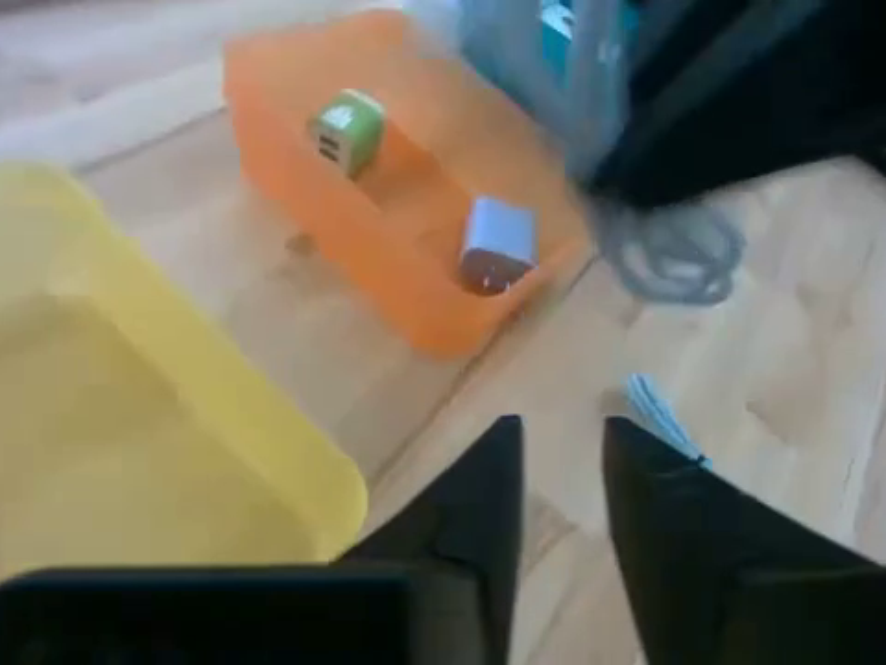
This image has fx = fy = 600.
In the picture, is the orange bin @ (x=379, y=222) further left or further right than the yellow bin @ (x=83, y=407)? right
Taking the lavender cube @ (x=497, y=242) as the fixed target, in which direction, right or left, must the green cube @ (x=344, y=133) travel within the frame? right
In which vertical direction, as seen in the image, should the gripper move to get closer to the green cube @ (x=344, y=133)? up
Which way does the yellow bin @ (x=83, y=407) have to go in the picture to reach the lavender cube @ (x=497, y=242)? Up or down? up
